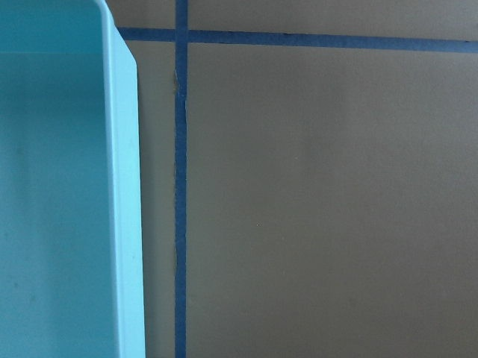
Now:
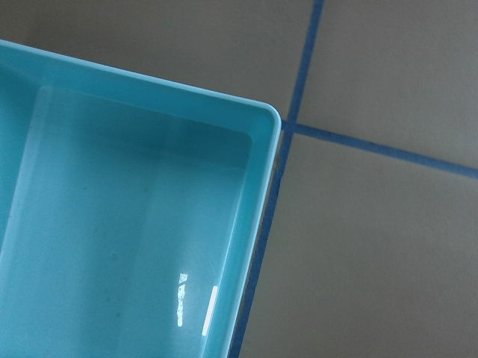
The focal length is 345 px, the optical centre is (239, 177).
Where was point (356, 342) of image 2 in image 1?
[313, 271]
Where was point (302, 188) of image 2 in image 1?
[214, 108]
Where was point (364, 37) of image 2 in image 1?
out of view
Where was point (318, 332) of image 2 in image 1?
[268, 268]
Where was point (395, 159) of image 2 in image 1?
[318, 49]
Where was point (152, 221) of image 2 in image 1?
[44, 185]
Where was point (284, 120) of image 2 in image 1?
[172, 29]
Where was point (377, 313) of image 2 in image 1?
[331, 234]
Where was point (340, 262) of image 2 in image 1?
[277, 186]
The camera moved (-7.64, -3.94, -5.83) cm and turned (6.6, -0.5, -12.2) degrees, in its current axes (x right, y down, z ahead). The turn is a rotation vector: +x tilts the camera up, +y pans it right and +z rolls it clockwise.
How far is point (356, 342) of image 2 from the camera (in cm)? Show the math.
Match in image 1: (313, 271)
Lens distortion: small
Without the rotation = (313, 271) rotated by (-6.6, 0.5, 12.2) degrees = (292, 330)
Parallax in x = 292 - 356 = -64 px
Pixels from centre = 292 - 239 = 53 px
Depth = (focal length · move right - pixels from centre · move ahead) / parallax = (345 · (-7.64) - 53 · (-5.83)) / (-64) = (-2635.8 - (-308.99)) / (-64) = -2326.81 / (-64) = 36.4 cm
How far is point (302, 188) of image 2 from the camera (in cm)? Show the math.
Match in image 1: (214, 108)
Lens distortion: small
Without the rotation = (214, 108) rotated by (-6.6, 0.5, 12.2) degrees = (228, 145)
Parallax in x = 228 - 302 = -74 px
Pixels from centre = 228 - 239 = -11 px
Depth = (focal length · move right - pixels from centre · move ahead) / parallax = (345 · (-7.64) - (-11) · (-5.83)) / (-74) = (-2635.8 - 64.13) / (-74) = -2699.93 / (-74) = 36.5 cm
